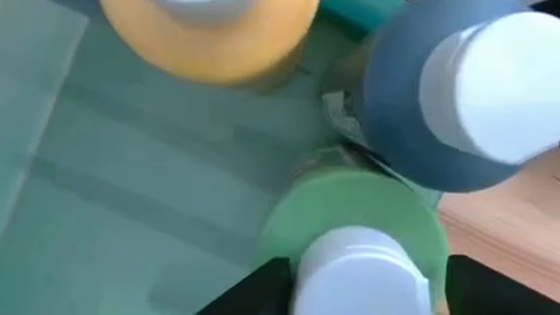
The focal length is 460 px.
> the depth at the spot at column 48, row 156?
It's 24.1 cm away.
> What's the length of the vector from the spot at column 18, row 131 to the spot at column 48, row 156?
approx 1.8 cm
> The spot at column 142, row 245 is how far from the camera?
About 24.7 cm.
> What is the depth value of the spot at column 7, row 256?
24.8 cm.
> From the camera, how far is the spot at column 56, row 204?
I'd say 24.4 cm.
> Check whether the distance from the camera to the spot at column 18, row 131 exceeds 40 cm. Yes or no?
No.
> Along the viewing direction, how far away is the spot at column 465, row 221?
24.4 cm, roughly.
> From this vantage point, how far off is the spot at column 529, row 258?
About 24.6 cm.
